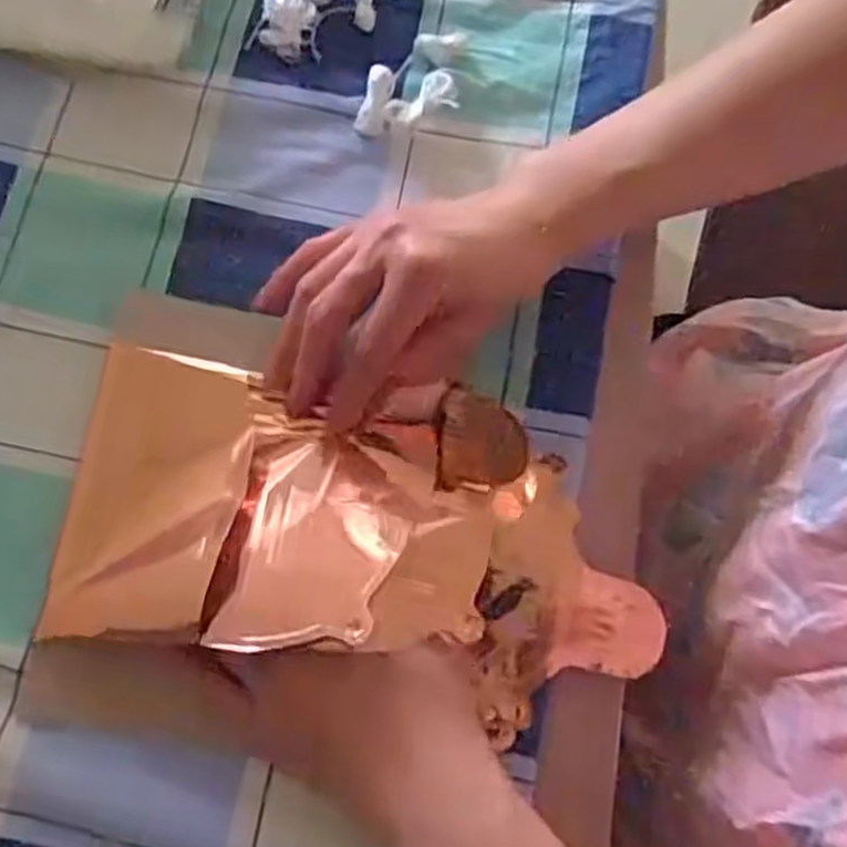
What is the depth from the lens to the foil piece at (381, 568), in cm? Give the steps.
Opposite edges: (61, 532), (665, 620)
Real size parallel to the image plane ~ 25.8 cm
Size in pixels = sqrt((665 - 61)**2 + (620 - 532)**2) = 610 px
Focal length ~ 860 px
Depth = focal length * real size / size in pixels = 860 * 25.8 / 610 = 36.4 cm
